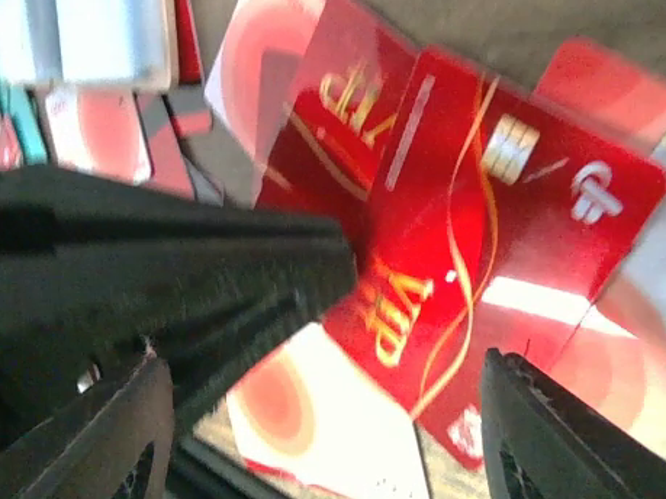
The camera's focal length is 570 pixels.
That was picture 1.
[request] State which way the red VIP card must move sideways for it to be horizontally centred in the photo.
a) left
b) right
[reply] a
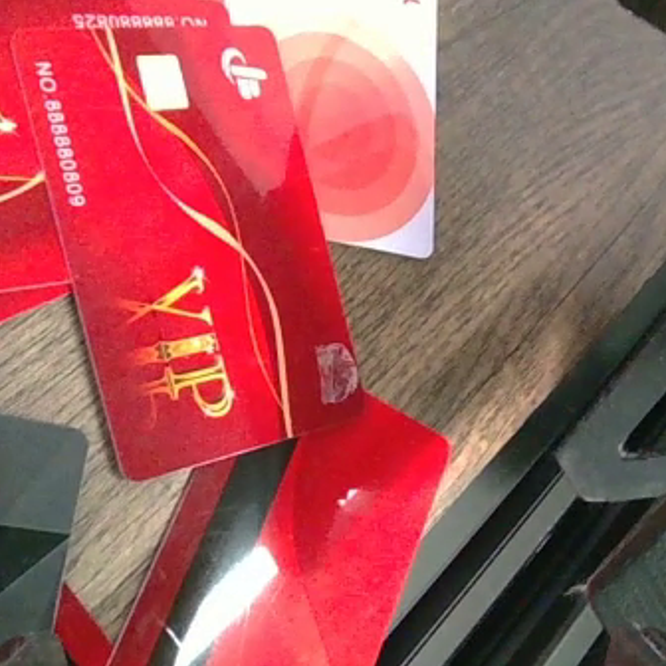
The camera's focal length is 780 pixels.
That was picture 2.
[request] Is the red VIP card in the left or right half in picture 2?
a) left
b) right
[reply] a
